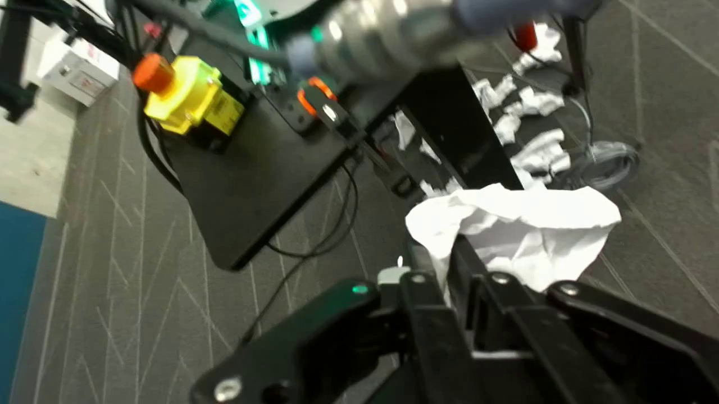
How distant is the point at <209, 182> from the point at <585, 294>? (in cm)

41.4 cm

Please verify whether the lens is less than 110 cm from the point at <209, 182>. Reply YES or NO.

YES

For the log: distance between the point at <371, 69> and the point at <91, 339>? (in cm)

187.6 cm

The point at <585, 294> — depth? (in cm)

11.7 cm

